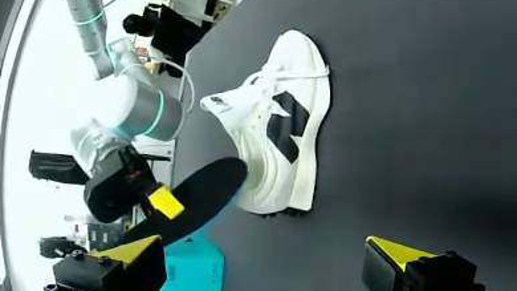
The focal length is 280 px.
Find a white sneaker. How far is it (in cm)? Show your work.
Position in the image: (272, 116)
Endpoints: (259, 72), (310, 207)
Apparent span = sqrt((310 - 259)^2 + (207 - 72)^2) = 144 px
Physical span ≈ 21.4 cm
Distance from the camera = focal length * physical span / apparent span = 280 * 21.4 / 144 = 41.6 cm
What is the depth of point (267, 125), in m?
0.38
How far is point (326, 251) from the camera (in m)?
0.36
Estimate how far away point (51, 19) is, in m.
2.53
